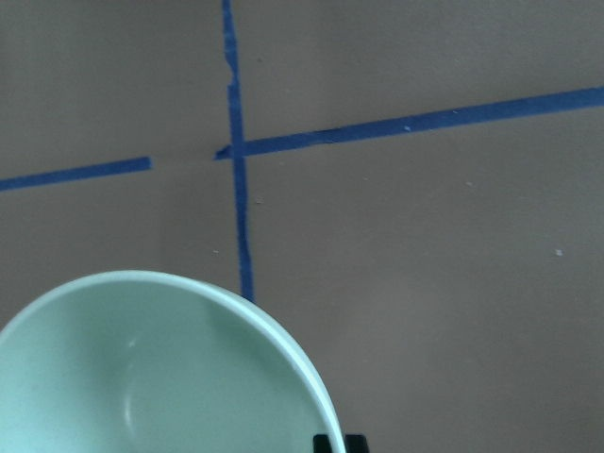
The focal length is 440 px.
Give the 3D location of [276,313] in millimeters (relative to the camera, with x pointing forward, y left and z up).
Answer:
(288, 18, -59)

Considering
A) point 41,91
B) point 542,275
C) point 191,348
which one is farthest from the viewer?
point 41,91

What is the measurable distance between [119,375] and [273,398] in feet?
0.226

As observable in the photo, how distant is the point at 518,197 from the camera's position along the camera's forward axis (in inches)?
9.49

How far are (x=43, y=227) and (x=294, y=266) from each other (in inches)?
8.68

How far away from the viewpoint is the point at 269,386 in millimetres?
184

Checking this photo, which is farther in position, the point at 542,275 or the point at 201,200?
the point at 201,200

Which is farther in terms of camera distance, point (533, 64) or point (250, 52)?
point (250, 52)

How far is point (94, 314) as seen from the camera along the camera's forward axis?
0.594 ft

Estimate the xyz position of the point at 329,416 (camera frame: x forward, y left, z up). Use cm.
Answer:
(16.5, -1.0, -7.2)

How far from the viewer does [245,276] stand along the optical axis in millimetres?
296

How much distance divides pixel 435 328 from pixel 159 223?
203 millimetres

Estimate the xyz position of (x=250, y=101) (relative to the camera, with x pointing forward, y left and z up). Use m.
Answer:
(0.295, 0.036, 0.084)

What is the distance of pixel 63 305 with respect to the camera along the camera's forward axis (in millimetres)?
176

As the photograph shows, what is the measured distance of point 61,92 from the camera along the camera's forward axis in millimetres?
351

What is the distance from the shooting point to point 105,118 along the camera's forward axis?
0.336m

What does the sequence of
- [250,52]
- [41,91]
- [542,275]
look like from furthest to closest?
[41,91], [250,52], [542,275]

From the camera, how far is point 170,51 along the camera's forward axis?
31.7cm

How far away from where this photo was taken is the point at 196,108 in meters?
0.309

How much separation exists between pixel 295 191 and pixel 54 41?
0.806 ft

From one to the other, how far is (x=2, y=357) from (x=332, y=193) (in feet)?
0.614

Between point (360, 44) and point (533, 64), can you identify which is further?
point (360, 44)

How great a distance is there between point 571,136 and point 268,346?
19.3cm
